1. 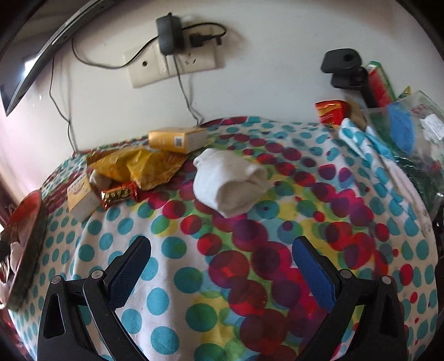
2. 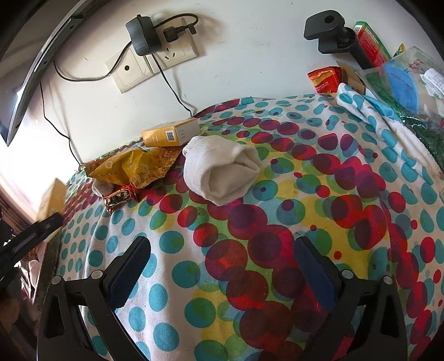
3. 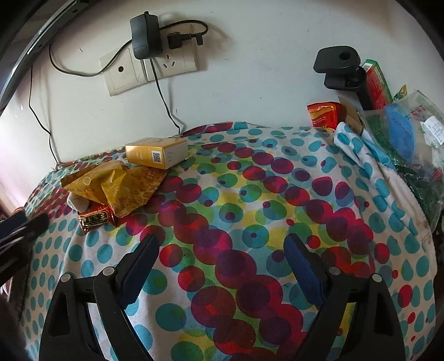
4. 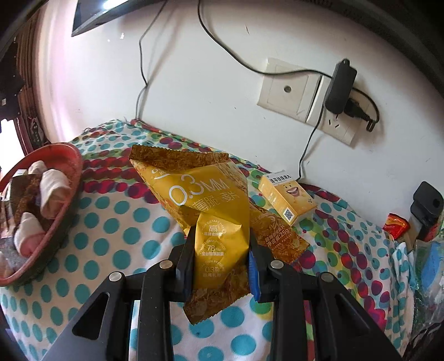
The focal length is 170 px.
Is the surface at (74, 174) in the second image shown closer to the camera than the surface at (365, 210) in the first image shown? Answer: No.
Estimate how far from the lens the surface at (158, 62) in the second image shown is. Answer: 226 mm.
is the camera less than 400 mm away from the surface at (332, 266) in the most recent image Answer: Yes.
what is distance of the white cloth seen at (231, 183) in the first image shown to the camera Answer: 139 mm.
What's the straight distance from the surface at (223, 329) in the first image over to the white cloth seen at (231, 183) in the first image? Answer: 117 mm.
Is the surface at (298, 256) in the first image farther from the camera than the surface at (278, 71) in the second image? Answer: No.
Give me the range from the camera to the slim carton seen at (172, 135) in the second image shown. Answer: 224 mm.
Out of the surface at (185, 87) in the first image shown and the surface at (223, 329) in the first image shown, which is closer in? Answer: The surface at (223, 329) in the first image shown.
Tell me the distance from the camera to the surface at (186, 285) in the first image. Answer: 123 mm.
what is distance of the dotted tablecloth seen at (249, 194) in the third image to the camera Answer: 182 mm.
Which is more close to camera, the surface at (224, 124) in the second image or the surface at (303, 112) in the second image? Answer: The surface at (303, 112) in the second image.
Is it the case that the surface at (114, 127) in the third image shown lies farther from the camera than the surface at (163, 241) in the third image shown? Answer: Yes.
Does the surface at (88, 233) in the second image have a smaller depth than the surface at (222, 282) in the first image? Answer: No.
